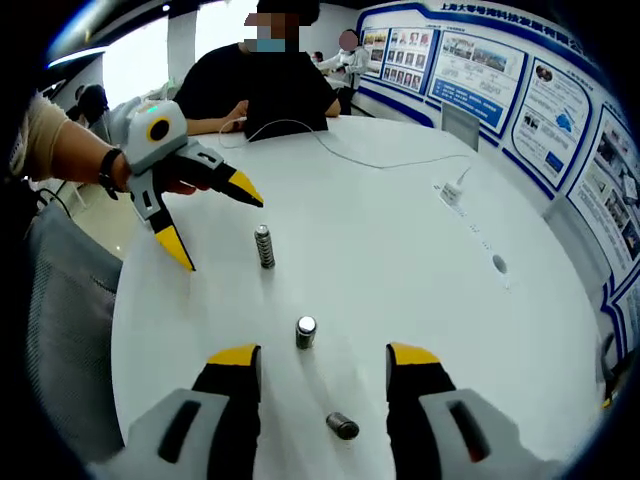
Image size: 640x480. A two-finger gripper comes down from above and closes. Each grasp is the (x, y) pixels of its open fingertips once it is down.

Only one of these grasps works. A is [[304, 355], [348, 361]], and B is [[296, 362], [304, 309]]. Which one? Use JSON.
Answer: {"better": "B", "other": "finger_hits_object"}

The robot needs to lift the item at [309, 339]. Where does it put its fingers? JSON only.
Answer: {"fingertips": [[285, 333], [327, 338]]}

